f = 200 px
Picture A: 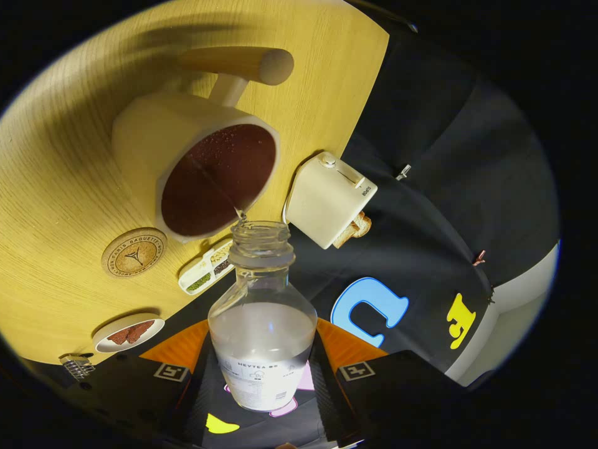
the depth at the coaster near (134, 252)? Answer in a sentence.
The image puts the coaster near (134, 252) at a depth of 17.5 centimetres.
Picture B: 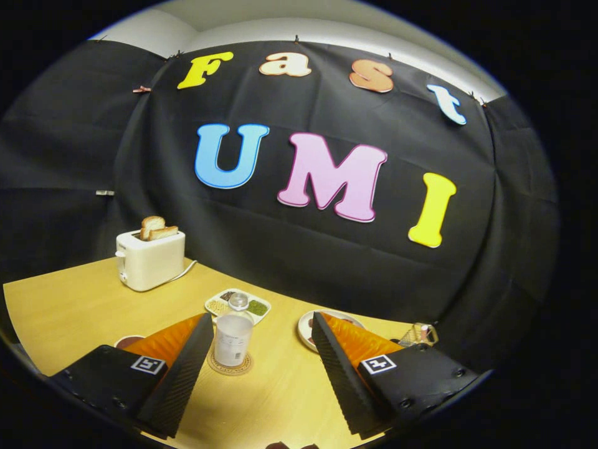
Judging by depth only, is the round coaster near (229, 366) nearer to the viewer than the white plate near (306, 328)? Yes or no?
yes
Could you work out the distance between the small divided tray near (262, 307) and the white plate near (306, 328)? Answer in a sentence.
As the crow flies, the small divided tray near (262, 307) to the white plate near (306, 328) is 14.3 centimetres.
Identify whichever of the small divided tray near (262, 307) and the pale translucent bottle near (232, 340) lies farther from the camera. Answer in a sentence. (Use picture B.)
Out of the small divided tray near (262, 307) and the pale translucent bottle near (232, 340), the one further from the camera is the small divided tray.
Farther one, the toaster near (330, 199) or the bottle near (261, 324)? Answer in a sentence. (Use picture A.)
Of the toaster near (330, 199) and the bottle near (261, 324), the one sitting further away is the toaster.
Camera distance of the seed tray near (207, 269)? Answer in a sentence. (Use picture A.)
The z-distance from the camera to the seed tray near (207, 269) is 34.0 centimetres.
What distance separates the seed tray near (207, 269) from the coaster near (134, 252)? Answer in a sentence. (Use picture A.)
The distance of the seed tray near (207, 269) from the coaster near (134, 252) is about 17.7 centimetres.
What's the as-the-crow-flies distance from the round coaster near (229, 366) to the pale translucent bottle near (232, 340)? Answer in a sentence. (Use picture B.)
A straight line from the round coaster near (229, 366) to the pale translucent bottle near (232, 340) would be 9.6 centimetres long.
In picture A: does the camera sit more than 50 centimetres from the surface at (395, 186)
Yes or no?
yes
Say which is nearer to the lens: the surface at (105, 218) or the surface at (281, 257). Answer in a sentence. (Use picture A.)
Between the surface at (281, 257) and the surface at (105, 218), the nearer to the camera turns out to be the surface at (281, 257).
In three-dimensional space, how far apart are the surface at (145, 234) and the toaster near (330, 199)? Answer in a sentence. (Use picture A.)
As the crow flies, the surface at (145, 234) to the toaster near (330, 199) is 34.0 centimetres.
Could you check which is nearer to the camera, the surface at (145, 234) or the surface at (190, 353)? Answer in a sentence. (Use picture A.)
In the comparison between the surface at (145, 234) and the surface at (190, 353), the closer to the camera is the surface at (190, 353).
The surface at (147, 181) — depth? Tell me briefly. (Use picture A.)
The surface at (147, 181) sits 6.2 centimetres from the camera.
